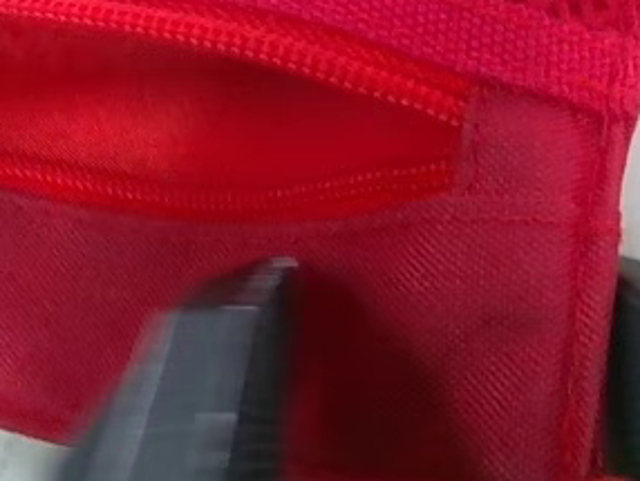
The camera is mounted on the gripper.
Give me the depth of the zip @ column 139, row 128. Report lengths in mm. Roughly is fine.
109 mm
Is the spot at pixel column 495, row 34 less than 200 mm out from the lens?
yes
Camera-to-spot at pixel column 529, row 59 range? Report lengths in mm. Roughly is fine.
93 mm
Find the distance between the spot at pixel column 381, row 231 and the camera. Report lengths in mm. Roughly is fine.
93 mm
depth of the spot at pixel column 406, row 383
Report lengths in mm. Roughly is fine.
89 mm
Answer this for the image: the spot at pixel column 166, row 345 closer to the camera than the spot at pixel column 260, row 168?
yes
